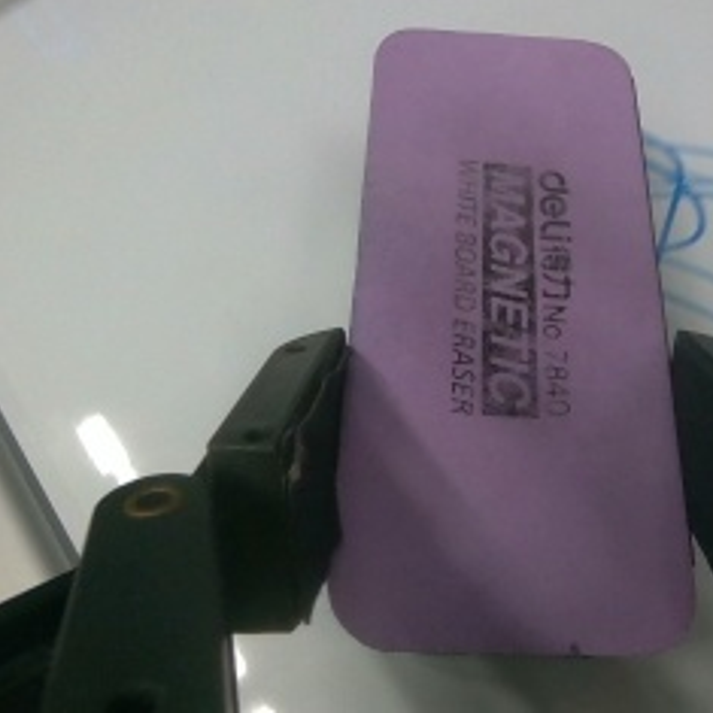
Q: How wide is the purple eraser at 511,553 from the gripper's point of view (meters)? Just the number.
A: 0.05
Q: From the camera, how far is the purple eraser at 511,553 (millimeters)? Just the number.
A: 85
